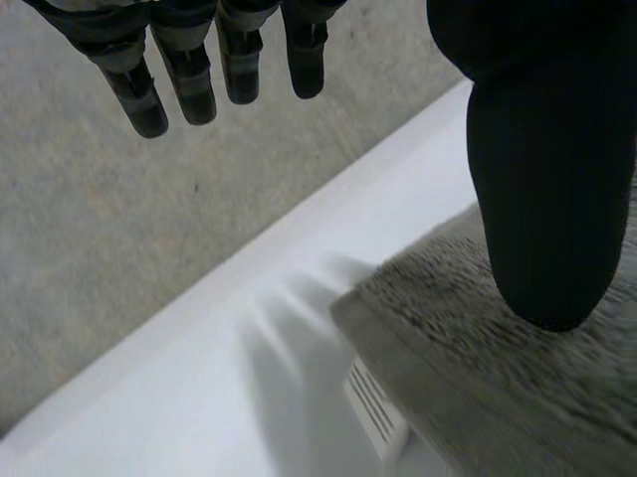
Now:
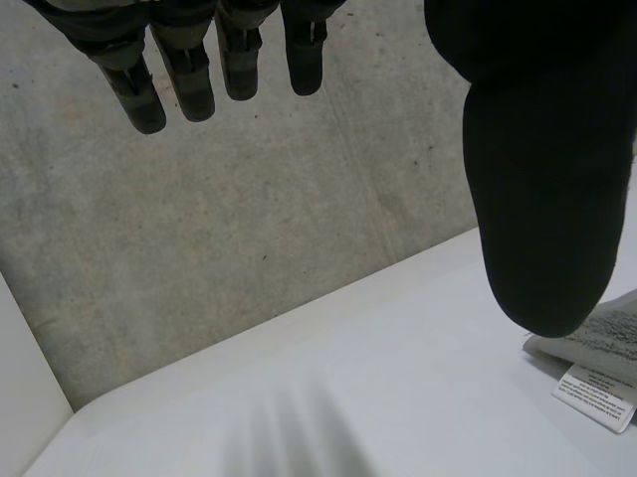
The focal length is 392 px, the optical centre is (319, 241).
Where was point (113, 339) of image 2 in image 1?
[28, 336]
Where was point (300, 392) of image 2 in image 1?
[279, 324]
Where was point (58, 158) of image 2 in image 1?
out of view
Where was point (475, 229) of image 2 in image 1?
[435, 102]
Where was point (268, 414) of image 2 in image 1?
[242, 366]
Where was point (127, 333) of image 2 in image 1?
[44, 324]
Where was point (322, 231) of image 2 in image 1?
[260, 139]
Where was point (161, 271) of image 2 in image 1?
[65, 235]
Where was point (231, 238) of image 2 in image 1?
[146, 172]
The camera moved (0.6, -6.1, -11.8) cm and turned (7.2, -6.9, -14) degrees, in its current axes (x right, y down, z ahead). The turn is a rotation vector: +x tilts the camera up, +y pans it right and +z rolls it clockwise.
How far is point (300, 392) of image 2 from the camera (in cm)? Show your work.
In image 1: (279, 324)
Lens distortion: small
Without the rotation = (279, 324) rotated by (-7.2, 6.9, 14) degrees = (300, 369)
Disparity in y = 369 - 392 = -23 px
Pixels from centre = 369 - 241 = 128 px
Depth = (focal length · move down - pixels from centre · move ahead) / disparity = (392 · (-6.1) - 128 · (-11.8)) / (-23) = (-2391.2 - (-1510.4)) / (-23) = -880.8 / (-23) = 38.3 cm
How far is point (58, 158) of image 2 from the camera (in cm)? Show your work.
In image 1: out of view, so can't triangulate
Depth by eye ≈ 57.3 cm
